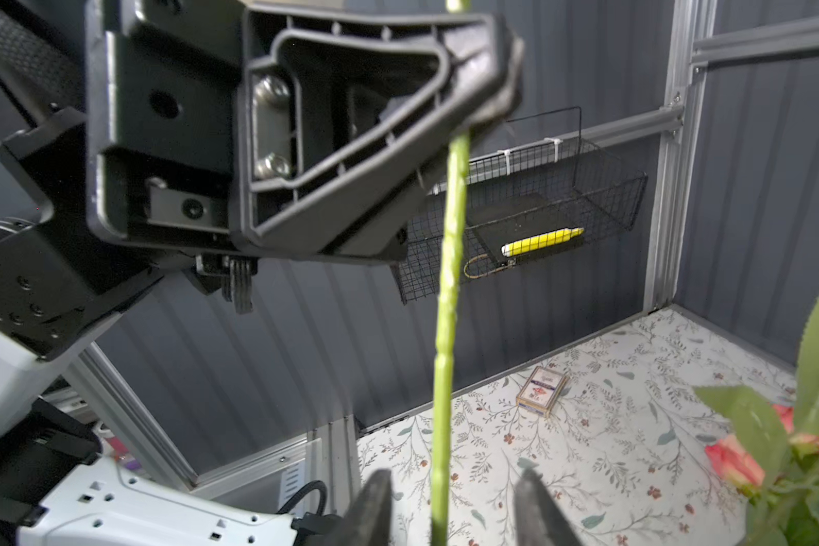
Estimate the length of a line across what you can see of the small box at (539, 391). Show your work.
Real span ≈ 8.6 cm
Opposite edges: (530, 411), (551, 370)
Span in the image = √((551 - 530)² + (411 - 370)²) = 46 px
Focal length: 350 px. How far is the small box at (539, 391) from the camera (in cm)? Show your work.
Distance = focal length × real span / span in the image = 350 × 8.6 / 46 = 65.4 cm
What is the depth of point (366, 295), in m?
0.594
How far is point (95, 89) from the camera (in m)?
0.085
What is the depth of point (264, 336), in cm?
56.3
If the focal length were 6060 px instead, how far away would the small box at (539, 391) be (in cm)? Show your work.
Distance = focal length × real span / span in the image = 6060 × 8.6 / 46 = 1133.0 cm
